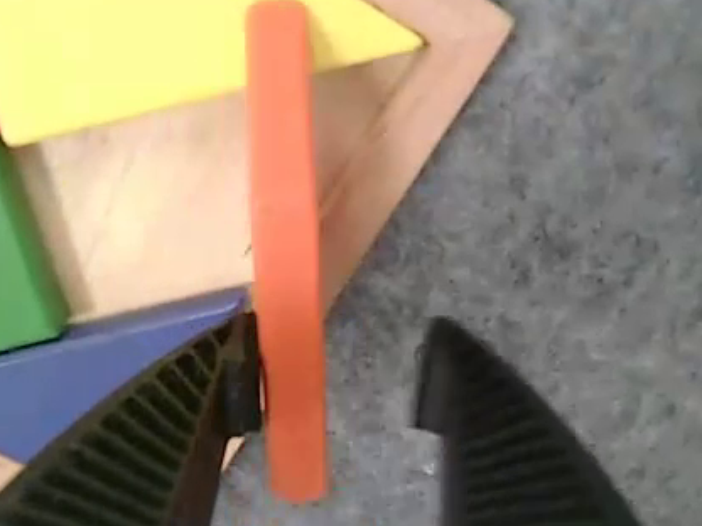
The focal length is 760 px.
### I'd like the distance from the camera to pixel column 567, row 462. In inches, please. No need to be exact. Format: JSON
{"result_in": 4}

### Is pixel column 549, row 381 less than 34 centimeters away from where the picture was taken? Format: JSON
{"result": true}

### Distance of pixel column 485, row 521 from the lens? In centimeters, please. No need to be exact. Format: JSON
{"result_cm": 9}

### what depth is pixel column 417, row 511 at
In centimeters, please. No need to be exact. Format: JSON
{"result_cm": 16}

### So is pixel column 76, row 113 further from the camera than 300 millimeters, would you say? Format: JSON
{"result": false}

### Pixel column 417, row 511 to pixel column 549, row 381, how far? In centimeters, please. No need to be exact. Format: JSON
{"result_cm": 4}

